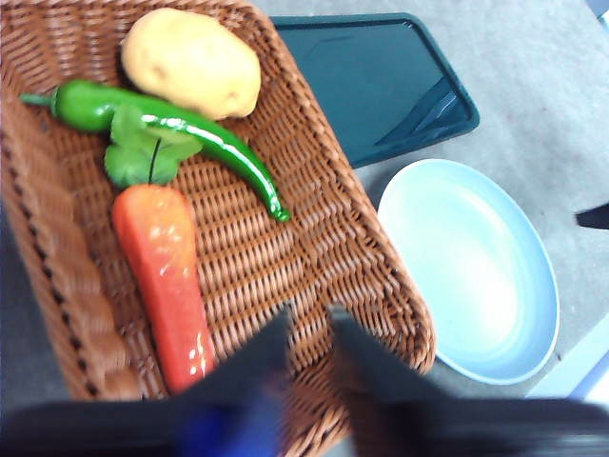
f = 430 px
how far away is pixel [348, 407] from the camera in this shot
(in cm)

7.5

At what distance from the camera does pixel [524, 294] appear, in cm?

41.5

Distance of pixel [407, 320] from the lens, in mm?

280

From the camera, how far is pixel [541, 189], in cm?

50.4

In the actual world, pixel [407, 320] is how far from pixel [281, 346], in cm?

19.4

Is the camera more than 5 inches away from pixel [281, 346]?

No.

